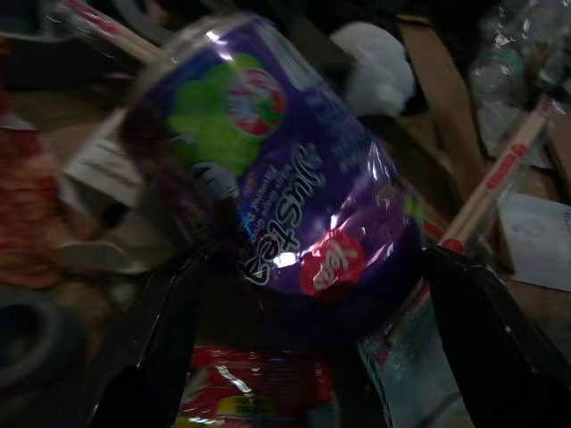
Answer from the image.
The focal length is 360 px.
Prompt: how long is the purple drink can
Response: ~93 millimeters.

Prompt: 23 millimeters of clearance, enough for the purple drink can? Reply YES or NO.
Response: NO.

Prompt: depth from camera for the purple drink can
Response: ~92 millimeters.

